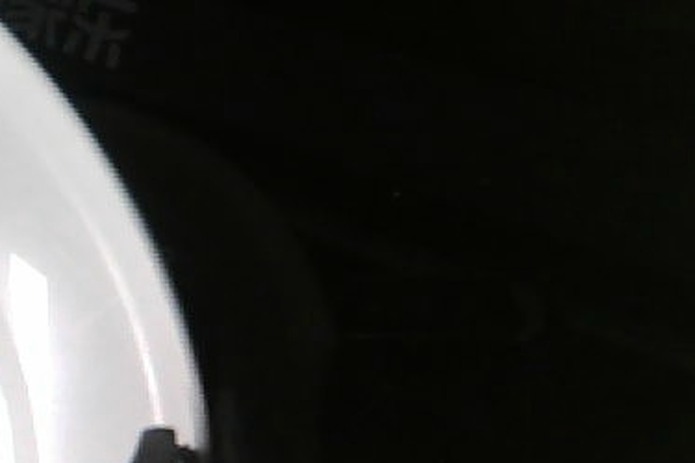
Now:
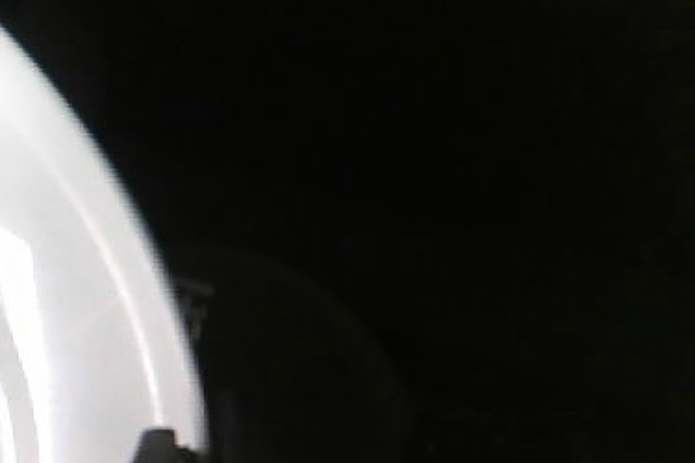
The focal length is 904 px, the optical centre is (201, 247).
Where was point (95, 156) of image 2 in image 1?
moved
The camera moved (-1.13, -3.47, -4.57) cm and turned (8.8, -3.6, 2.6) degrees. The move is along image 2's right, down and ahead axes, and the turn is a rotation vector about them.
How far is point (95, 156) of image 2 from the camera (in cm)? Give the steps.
Match in image 1: it moved, so can't triangulate
Depth: about 12.8 cm
